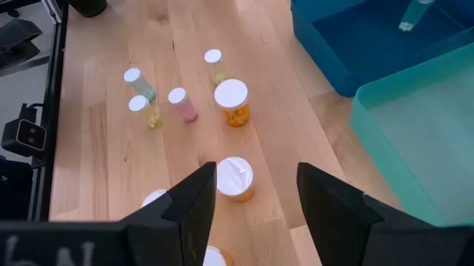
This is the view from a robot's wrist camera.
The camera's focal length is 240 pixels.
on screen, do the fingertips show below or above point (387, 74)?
below

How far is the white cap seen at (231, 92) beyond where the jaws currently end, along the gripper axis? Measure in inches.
8.8 inches

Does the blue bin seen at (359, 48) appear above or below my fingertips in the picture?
above

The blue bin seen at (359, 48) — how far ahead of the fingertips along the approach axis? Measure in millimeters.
332 millimeters

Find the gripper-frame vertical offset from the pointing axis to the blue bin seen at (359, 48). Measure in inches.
up: 1.9 inches

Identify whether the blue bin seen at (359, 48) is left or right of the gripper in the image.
right

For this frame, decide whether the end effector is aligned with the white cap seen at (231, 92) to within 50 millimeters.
yes

